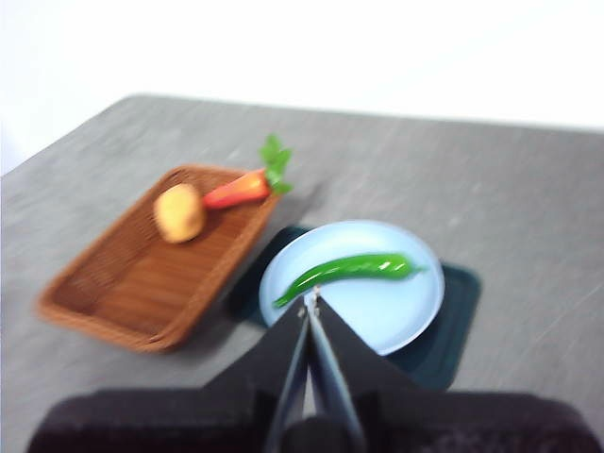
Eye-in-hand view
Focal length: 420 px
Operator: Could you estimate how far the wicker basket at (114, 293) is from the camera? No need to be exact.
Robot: about 21 inches
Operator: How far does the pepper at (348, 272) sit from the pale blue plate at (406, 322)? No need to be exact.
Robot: about 3 inches
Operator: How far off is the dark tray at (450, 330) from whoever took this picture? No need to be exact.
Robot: about 17 inches
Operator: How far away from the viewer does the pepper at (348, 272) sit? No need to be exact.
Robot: about 19 inches
